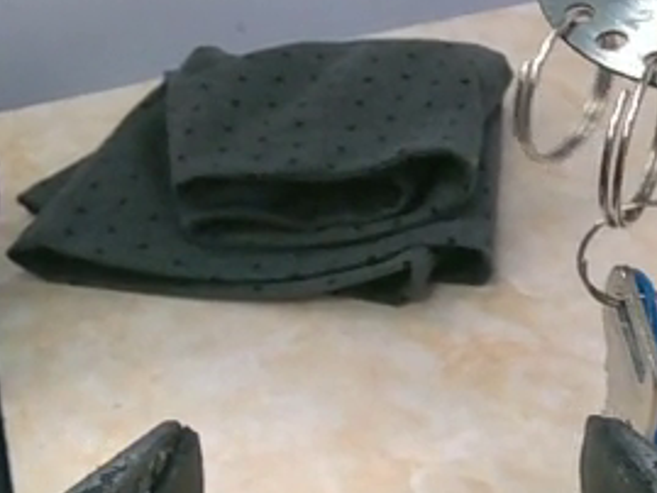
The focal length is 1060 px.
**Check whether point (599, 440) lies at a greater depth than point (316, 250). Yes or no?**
No.

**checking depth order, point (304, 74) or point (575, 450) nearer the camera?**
Point (575, 450).

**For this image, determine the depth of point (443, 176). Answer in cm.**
Roughly 55.0cm.

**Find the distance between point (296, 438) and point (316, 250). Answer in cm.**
Roughly 11.9cm.

